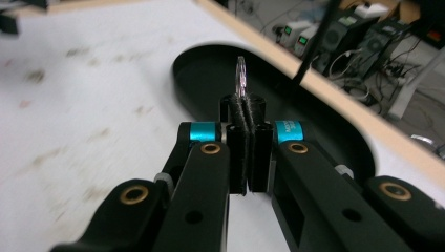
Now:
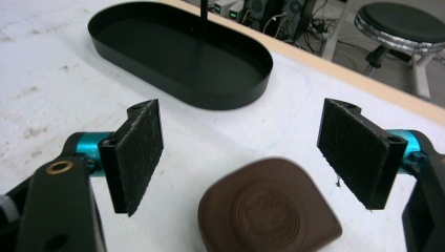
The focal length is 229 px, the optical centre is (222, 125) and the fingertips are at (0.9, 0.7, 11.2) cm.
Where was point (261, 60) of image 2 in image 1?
[355, 148]
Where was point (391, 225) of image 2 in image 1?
out of view
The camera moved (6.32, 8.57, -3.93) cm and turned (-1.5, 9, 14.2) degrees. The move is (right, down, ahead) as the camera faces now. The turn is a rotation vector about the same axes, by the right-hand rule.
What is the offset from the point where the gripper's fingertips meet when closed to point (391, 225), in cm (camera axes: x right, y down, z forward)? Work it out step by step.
Same point in image 1: out of view, so can't triangulate
Estimated depth: about 20.7 cm
Right of the camera: about 15.5 cm
Down from the camera: about 9.1 cm
From the fingertips = (right, down, depth) - fingertips = (15.5, 9.1, 20.7) - (0.9, 0.7, 11.2) = (14.6, 8.4, 9.5) cm
Between the fingers? no
